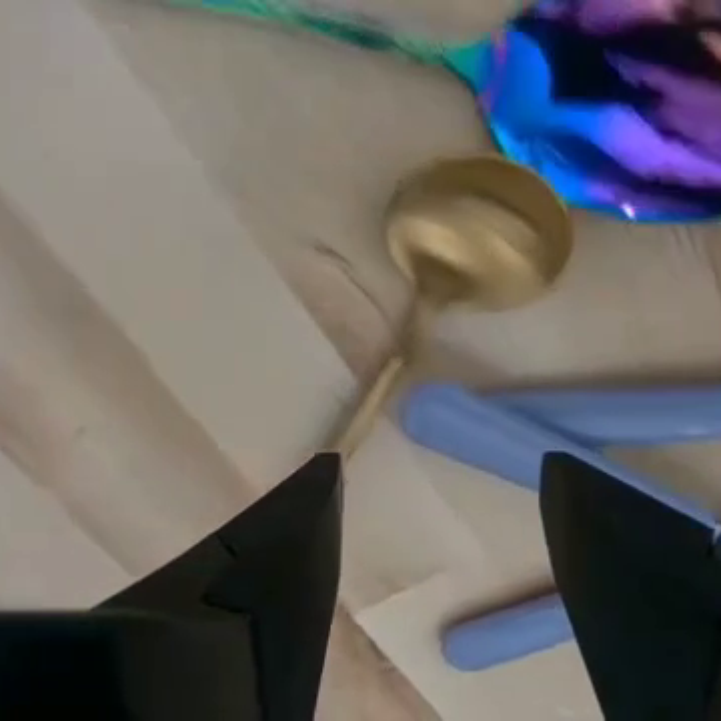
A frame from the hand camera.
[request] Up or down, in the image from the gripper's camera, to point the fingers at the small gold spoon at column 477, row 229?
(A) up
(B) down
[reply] A
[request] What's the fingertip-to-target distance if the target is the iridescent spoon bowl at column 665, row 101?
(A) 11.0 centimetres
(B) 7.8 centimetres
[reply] B
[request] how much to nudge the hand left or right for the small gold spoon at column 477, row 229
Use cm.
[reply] right: 0.8 centimetres
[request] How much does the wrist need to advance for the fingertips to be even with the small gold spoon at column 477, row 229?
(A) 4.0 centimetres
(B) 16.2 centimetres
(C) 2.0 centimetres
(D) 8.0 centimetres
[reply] A
